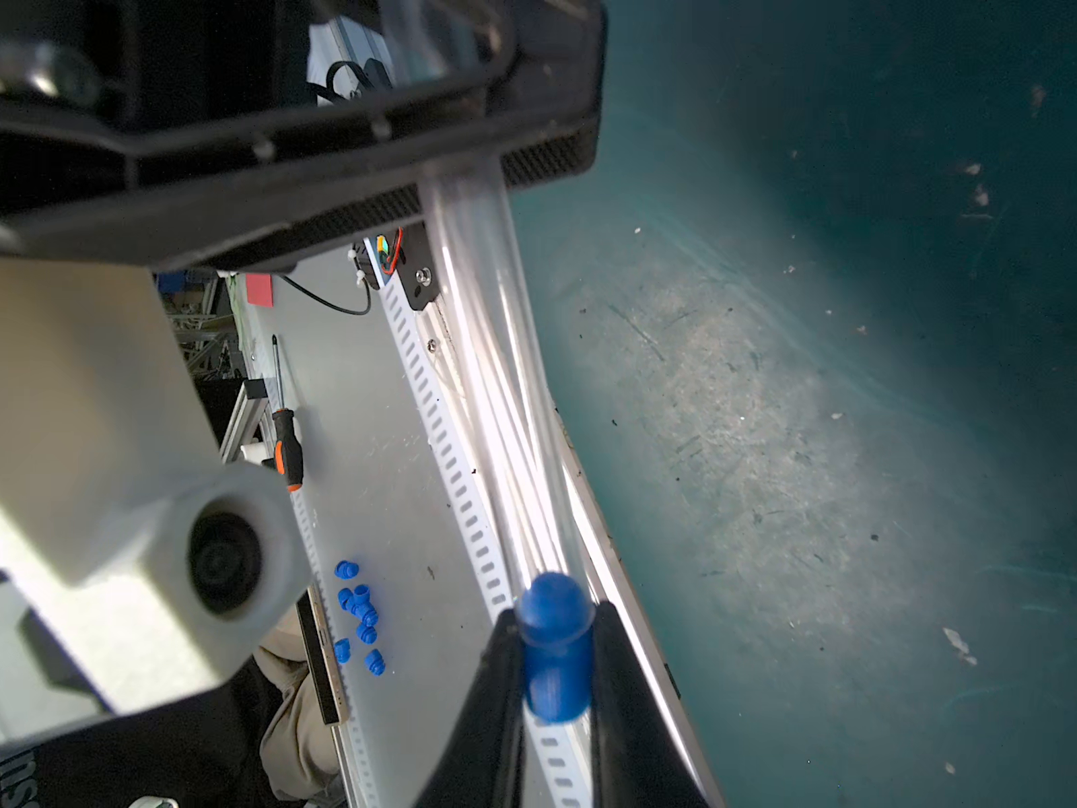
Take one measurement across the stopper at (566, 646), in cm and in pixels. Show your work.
Physical size ≈ 1.2 cm
Edges: (524, 651), (592, 644)
Size in pixels = √((592 − 524)² + (651 − 644)²) = 68 px
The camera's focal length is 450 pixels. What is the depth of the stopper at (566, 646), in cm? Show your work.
Distance from the camera = focal length × physical size / size in pixels = 450 × 1.2 / 68 = 7.9 cm
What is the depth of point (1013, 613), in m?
0.143
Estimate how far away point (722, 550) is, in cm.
20.7
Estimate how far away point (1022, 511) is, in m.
0.139
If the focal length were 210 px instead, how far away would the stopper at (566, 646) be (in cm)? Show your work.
Distance from the camera = focal length × physical size / size in pixels = 210 × 1.2 / 68 = 3.7 cm
